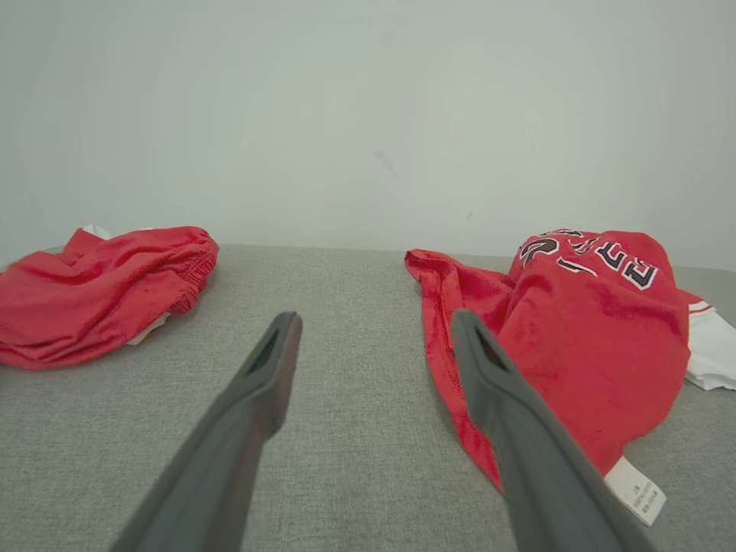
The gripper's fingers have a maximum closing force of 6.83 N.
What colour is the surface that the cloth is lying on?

Grey

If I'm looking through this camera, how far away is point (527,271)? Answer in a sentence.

The camera is 292 mm from point (527,271).

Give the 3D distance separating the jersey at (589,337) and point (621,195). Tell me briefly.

Estimated: 539 mm.

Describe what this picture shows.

Two gripper fingers reach over a grey fabric-like surface with a crumpled piece of red cloth on each side, the right one bearing lettering, in front of a plain pale wall.

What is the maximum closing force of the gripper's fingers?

The maximum closing force of the gripper's fingers is 6.83 N.

